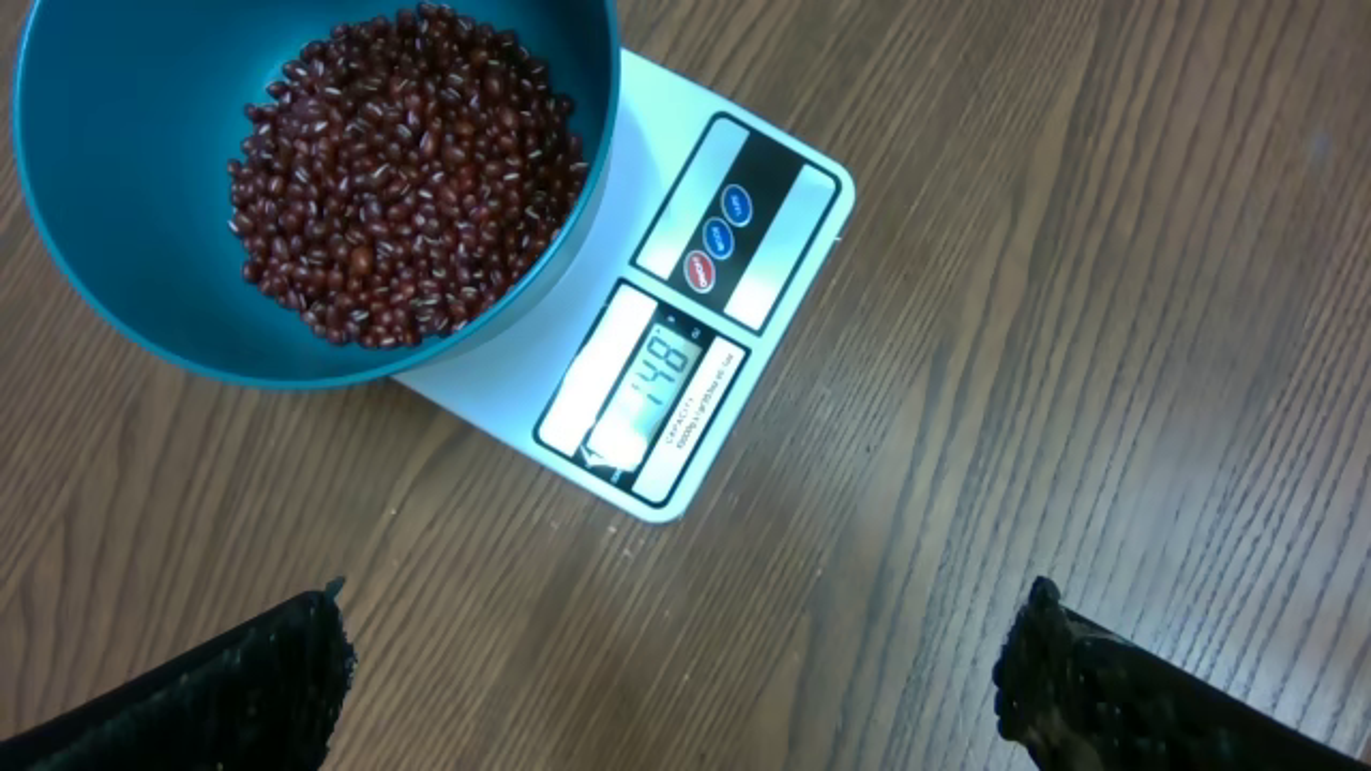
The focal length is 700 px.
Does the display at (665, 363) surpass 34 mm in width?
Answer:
no
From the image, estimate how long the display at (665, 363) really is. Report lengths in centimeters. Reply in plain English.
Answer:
End to end, the display at (665, 363) spans about 5.4 cm.
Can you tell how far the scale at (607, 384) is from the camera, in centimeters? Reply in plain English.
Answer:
Seen from the camera, the scale at (607, 384) lies at a depth of 25.4 cm.
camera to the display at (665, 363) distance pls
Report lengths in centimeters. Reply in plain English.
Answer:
The distance between the lens and the display at (665, 363) is 25.4 cm.
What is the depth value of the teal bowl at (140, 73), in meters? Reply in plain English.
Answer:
The depth of the teal bowl at (140, 73) is 0.213 m.
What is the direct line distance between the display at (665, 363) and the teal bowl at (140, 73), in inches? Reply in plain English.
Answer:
The display at (665, 363) and the teal bowl at (140, 73) are 7.4 in apart.
